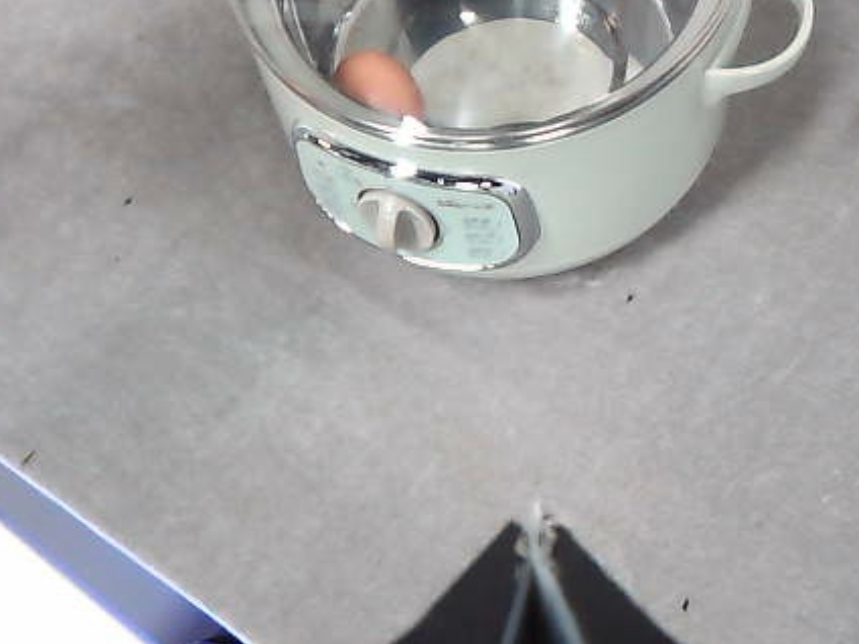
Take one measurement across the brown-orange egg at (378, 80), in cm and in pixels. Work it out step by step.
Real size ≈ 4.6 cm
Edges: (340, 64), (422, 99)
Size in the image = √((422 - 340)² + (99 - 64)²) = 89 px
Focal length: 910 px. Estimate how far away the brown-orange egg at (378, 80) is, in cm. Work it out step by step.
Distance from the camera = focal length · real size / size in the image = 910 · 4.6 / 89 = 47.0 cm
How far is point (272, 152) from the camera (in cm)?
54.4
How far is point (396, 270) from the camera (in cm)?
51.1
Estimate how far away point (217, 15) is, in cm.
58.4
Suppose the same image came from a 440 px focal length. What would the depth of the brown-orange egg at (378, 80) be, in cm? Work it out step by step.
Distance from the camera = focal length · real size / size in the image = 440 · 4.6 / 89 = 22.7 cm
